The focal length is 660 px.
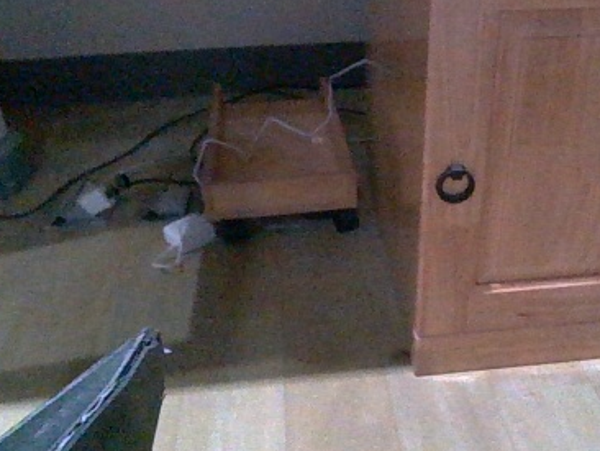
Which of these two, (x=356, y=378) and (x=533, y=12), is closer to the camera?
(x=533, y=12)

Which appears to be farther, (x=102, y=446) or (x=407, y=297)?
(x=407, y=297)

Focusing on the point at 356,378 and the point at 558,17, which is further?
the point at 356,378

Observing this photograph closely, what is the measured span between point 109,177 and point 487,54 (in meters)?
0.97

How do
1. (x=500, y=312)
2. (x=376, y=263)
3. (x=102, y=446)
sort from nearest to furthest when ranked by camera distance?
1. (x=102, y=446)
2. (x=500, y=312)
3. (x=376, y=263)

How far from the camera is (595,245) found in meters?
0.73

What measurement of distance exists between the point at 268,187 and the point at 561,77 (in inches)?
23.43

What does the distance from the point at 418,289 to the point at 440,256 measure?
0.162 feet

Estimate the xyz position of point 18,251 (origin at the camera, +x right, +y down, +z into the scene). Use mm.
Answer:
(-481, 44, 1182)

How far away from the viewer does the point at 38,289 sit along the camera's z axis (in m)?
1.09

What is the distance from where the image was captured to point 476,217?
70.5cm

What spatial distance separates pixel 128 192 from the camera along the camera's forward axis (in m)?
1.32

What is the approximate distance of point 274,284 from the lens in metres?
1.04

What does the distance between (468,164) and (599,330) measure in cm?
30.4

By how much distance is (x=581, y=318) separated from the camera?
0.78 metres

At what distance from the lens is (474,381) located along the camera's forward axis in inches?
32.60

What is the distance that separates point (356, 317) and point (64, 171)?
789 millimetres

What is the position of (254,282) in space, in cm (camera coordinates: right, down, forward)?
(-6.8, 9.0, 104.7)

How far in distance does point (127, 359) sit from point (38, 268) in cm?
112.0

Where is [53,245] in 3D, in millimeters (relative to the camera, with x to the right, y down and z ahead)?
(-427, 33, 1193)

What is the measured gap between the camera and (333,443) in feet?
2.52

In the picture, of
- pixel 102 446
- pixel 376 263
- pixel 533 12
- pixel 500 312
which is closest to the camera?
pixel 102 446

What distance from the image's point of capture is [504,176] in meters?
0.68
